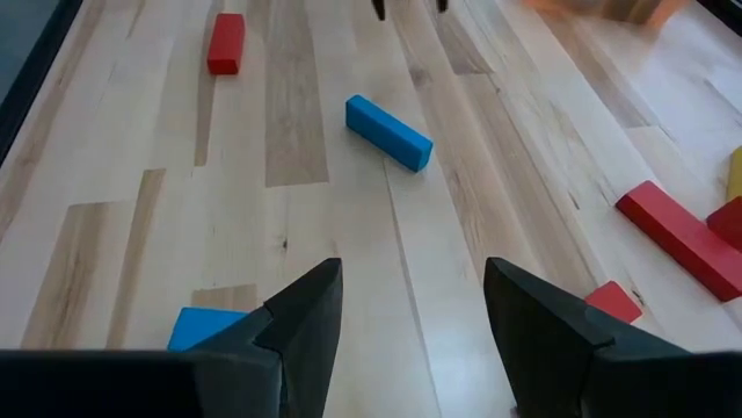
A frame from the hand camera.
<question>Is the blue block near (369, 121) situated to the left of the gripper? Write 1 for yes and 0 for no.</question>
<answer>1</answer>
<question>Is the blue block near (369, 121) to the right of the red block near (699, 250) or to the left of it, in the image?</question>
<answer>left</answer>
<question>Which is it in the photo: is the blue block near (369, 121) up or down from the red block near (699, 250)?</question>
<answer>up</answer>
